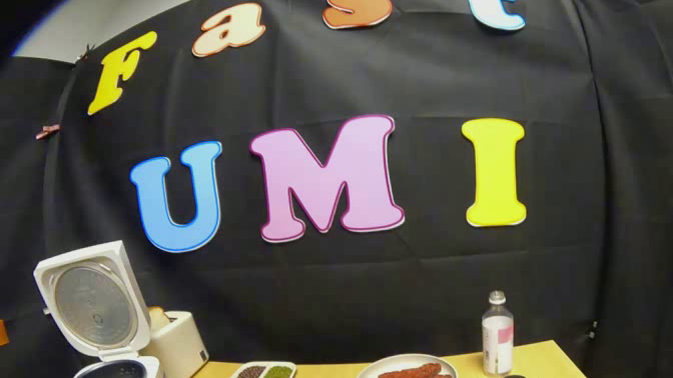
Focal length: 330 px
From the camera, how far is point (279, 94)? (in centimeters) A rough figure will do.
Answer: The depth is 81 centimeters.
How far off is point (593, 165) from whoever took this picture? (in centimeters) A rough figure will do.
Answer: It's 69 centimeters away.
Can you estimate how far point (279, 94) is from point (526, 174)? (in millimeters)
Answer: About 675 millimeters, straight-line.
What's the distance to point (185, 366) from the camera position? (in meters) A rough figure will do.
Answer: Somewhere near 0.61 meters.
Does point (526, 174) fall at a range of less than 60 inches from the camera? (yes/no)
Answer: yes
